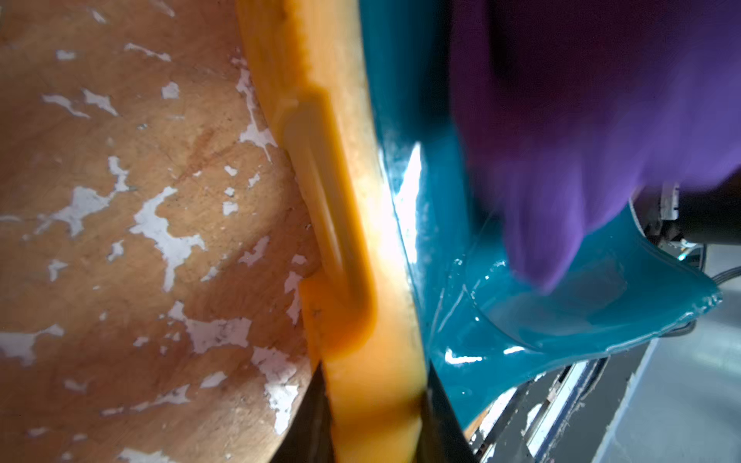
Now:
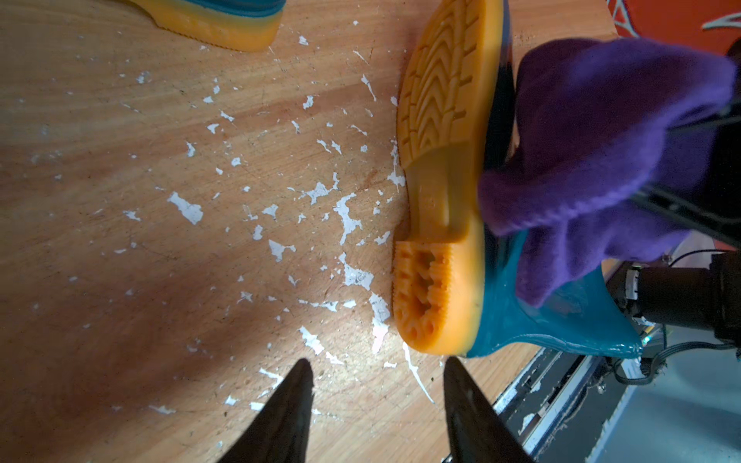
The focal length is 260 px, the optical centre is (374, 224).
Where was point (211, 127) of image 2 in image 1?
out of view
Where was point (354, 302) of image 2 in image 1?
[223, 374]
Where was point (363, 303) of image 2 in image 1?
[241, 369]
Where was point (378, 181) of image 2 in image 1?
[221, 149]
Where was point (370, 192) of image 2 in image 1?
[208, 175]
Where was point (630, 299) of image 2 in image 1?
[666, 220]
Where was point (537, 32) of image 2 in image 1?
out of view
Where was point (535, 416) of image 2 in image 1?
[543, 404]
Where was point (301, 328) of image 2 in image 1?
[124, 451]
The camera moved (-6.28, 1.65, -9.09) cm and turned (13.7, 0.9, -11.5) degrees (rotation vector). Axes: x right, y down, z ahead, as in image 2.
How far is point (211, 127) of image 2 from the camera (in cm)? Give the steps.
Same point in image 1: out of view, so can't triangulate
Depth: about 15.8 cm
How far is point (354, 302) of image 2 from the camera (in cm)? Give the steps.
Same point in image 1: (223, 374)
Lens distortion: small, but non-square pixels can throw off triangulation
Depth: about 18.1 cm
